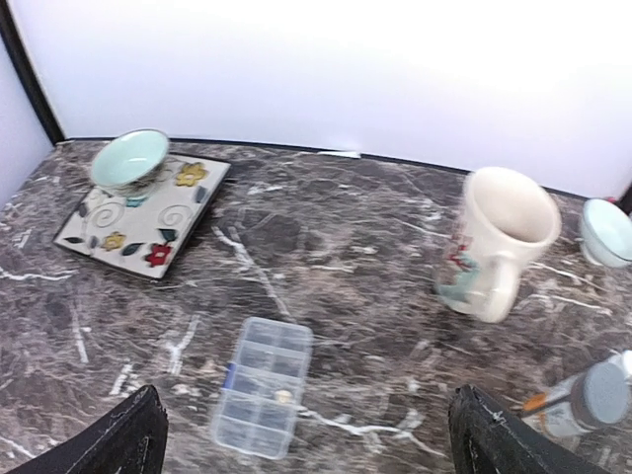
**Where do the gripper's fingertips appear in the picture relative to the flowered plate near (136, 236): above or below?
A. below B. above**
A

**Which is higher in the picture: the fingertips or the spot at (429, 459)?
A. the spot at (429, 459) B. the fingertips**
B

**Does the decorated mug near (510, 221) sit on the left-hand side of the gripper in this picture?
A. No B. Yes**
A

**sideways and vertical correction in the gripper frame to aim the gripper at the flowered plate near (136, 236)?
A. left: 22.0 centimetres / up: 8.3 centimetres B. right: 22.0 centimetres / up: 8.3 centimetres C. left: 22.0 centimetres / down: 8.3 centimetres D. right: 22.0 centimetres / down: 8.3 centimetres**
C

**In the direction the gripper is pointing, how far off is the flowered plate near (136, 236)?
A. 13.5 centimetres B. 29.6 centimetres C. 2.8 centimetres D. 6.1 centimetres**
B

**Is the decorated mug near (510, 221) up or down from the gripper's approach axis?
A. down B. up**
A

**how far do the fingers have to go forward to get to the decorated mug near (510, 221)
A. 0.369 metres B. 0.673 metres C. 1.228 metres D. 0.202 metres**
D

